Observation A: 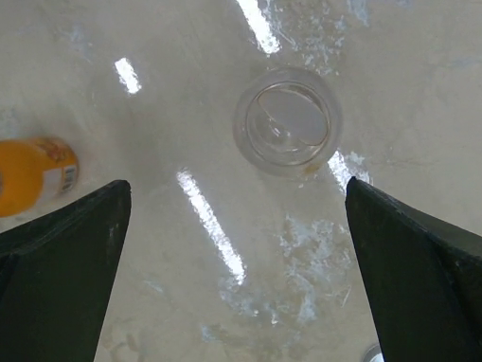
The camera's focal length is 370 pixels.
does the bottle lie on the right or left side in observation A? Left
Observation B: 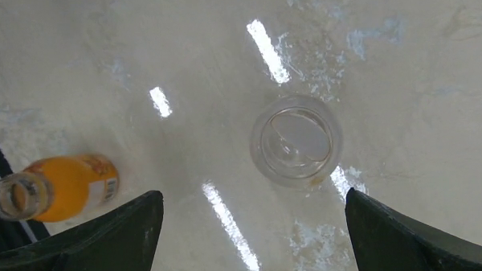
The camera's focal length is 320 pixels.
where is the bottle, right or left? Left
